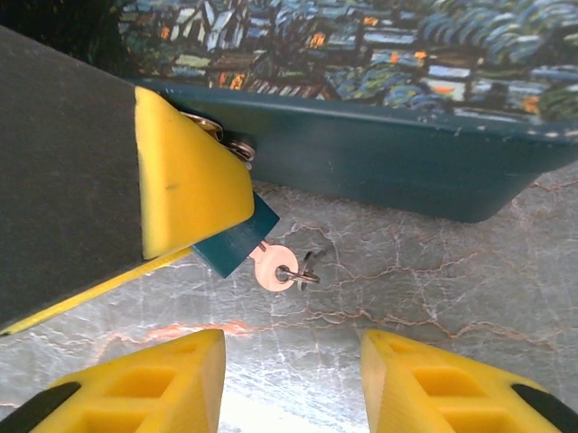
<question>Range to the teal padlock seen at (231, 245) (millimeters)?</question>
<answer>105</answer>
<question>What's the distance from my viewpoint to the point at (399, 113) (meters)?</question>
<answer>0.061</answer>
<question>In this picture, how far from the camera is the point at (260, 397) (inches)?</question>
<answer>5.8</answer>
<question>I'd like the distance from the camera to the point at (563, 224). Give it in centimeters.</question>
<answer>12.2</answer>
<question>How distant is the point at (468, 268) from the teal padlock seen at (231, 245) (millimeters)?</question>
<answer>87</answer>
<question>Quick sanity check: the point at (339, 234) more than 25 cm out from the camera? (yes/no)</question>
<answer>No</answer>
